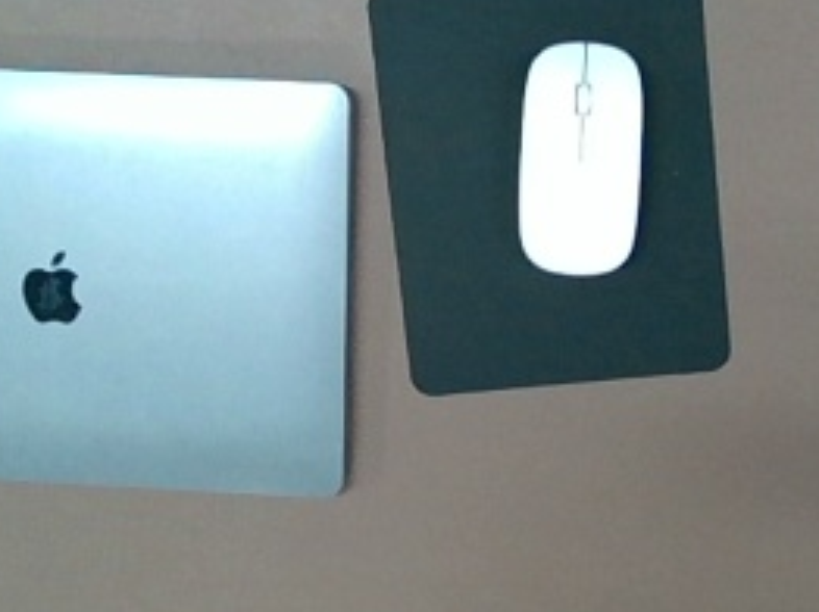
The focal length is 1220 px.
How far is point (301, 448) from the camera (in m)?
0.62
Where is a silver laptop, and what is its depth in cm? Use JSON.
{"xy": [76, 279], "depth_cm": 61.3}
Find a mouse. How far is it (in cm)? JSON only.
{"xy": [586, 85], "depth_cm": 58.3}
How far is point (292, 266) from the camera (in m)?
0.61
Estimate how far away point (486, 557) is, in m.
0.64
